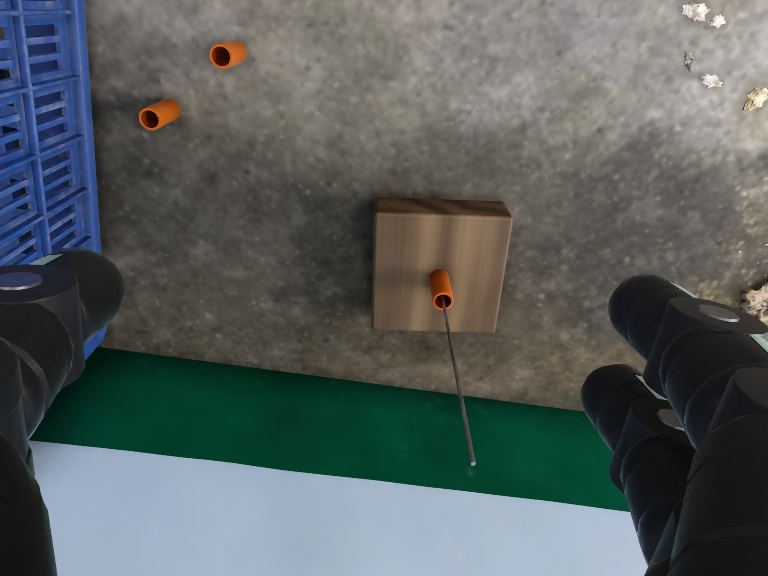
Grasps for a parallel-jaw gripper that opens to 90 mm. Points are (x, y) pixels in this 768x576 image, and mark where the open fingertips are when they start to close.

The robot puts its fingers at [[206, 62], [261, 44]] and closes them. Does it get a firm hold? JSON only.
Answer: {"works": true}

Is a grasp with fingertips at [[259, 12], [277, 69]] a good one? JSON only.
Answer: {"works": false, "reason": "misses"}

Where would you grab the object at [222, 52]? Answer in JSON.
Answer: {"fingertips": [[223, 24], [243, 79]]}

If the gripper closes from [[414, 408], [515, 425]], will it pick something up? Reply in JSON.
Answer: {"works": true}

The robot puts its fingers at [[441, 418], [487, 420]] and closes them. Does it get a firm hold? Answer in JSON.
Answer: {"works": true}

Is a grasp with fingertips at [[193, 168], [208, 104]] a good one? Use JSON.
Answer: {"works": false, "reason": "misses"}

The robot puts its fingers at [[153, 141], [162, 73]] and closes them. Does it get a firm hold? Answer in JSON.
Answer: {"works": true}

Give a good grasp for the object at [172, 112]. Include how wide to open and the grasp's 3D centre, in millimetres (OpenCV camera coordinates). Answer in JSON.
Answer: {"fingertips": [[151, 86], [180, 134]], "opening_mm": 38, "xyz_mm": [-167, -136, 398]}

